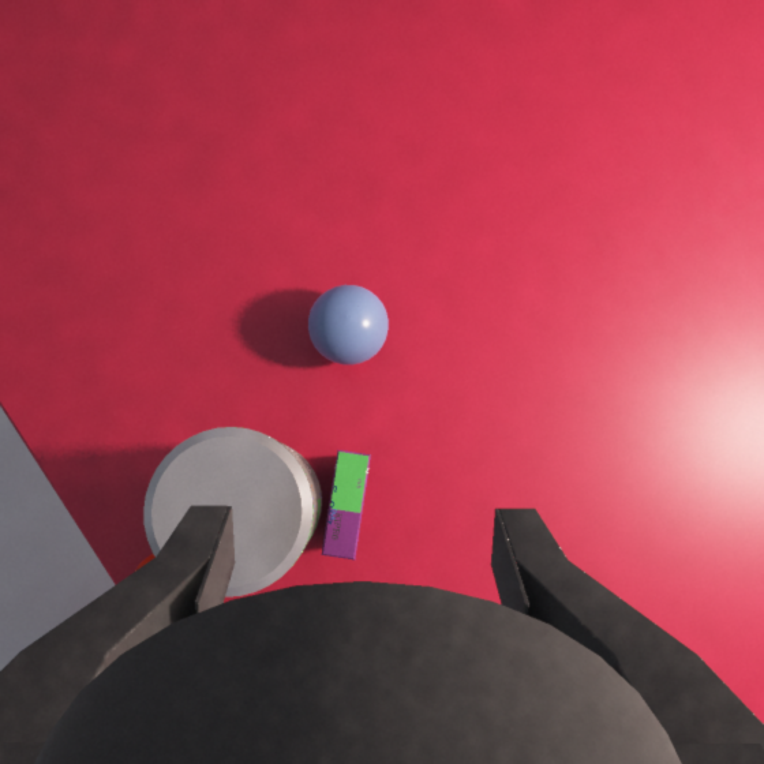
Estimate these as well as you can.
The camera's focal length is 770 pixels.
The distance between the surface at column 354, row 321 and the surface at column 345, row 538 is 114 millimeters.
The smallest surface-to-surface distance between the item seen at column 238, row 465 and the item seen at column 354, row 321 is 51 millimeters.
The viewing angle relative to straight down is 8°.
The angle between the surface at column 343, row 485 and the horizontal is 0°.
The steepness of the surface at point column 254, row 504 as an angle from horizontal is 0°.
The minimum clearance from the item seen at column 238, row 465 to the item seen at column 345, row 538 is 5 millimeters.
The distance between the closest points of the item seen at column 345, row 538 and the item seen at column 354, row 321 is 48 millimeters.
